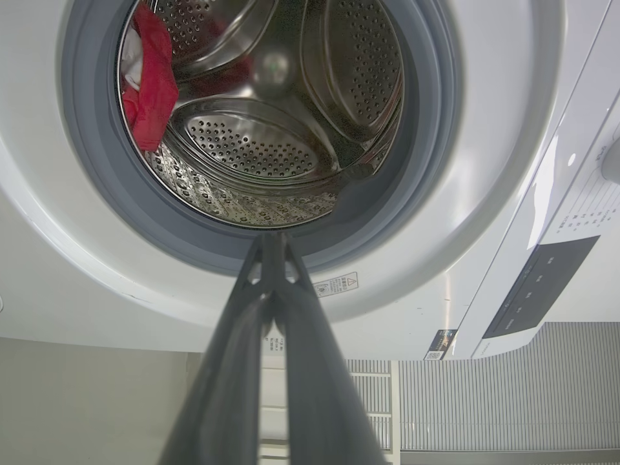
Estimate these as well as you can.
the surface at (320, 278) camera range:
385 millimetres
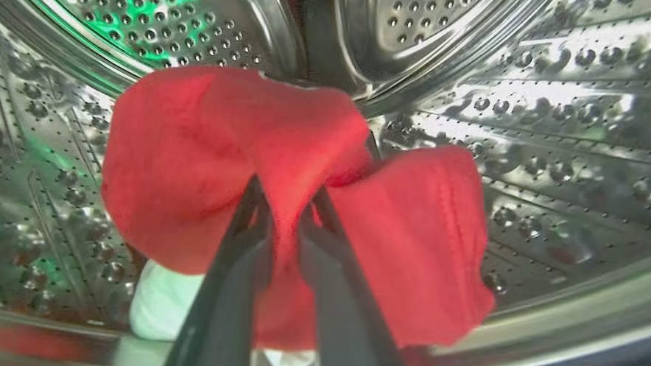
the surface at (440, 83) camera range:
382 millimetres
